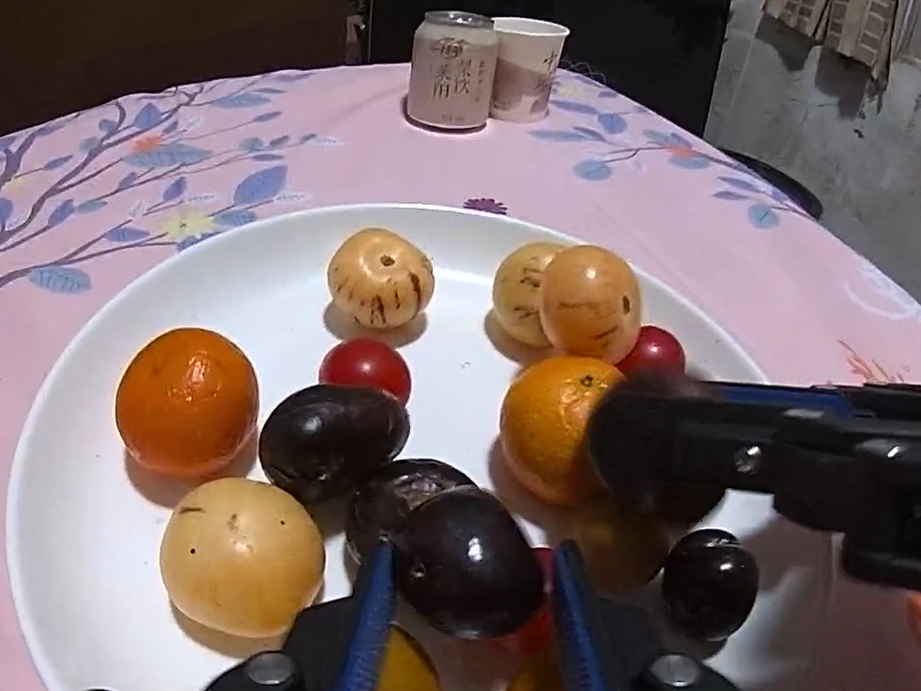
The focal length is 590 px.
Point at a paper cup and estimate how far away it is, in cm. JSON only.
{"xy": [528, 67], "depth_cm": 41.8}
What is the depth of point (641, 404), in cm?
12.1
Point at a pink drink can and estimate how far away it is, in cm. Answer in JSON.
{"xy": [448, 67], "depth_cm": 38.4}
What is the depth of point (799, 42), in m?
1.179
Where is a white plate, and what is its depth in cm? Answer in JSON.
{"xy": [96, 474], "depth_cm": 16.0}
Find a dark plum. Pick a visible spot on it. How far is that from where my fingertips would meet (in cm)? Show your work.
Where the fingertips would meet: at (469, 568), depth ≈ 13.1 cm
Dark plum: at (471, 565), depth ≈ 11.0 cm
Ahead = object depth - fingertip depth = 11.0 - 13.1 = -2.1 cm
Right of the fingertips ≈ 0.0 cm
Down from the fingertips ≈ -0.6 cm
Total distance = √(ahead² + right² + down²) = √((-2.1)² + 0.0² + (-0.6)²) = 2.2 cm
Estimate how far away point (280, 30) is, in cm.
99.1
